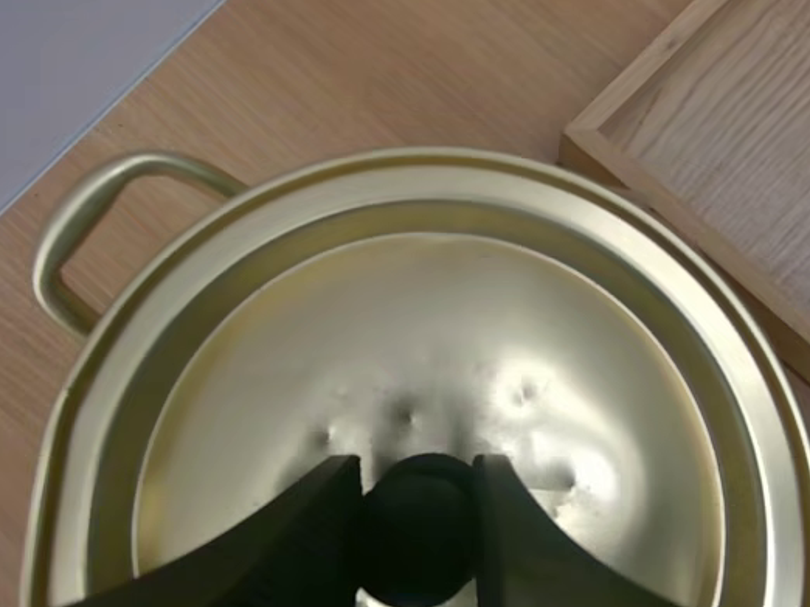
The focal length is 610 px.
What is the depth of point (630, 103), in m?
0.20
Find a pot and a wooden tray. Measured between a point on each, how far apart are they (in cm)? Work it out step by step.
Pot: at (384, 308), depth ≈ 14.5 cm
Wooden tray: at (798, 106), depth ≈ 21.0 cm
Gap in the image plane ≈ 15.3 cm
Depth gap = 21.0 - 14.5 = 6.5 cm
Total distance = √(gap in the image plane² + depth gap²) = √(15.3² + 6.5²) = 16.6 cm
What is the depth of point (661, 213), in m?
0.19
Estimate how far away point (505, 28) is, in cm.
23.2
